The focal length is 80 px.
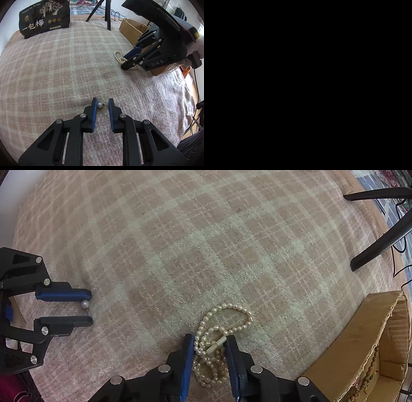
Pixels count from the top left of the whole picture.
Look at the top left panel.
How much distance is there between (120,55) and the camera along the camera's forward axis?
191mm

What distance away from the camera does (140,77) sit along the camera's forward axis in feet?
0.55

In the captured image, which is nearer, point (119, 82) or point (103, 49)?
point (119, 82)

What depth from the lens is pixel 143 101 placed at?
0.459 feet

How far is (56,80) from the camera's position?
0.13 m

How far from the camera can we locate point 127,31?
233 mm

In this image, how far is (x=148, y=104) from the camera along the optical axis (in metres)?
0.14

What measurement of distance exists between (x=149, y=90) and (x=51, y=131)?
7.41 inches

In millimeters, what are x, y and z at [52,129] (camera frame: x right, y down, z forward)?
(-46, 46, 52)

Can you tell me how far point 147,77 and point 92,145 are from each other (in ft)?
0.60

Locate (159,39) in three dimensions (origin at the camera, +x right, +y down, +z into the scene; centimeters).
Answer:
(9.6, -6.7, 9.1)

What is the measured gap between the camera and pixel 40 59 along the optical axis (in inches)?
5.55

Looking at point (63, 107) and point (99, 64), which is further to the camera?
point (99, 64)

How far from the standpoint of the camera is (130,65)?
15.0 cm

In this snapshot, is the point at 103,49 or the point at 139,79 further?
the point at 103,49

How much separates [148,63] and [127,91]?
66mm

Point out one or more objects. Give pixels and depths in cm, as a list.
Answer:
- earring [100, 104]: 11.8 cm

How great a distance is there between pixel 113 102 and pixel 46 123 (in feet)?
0.37
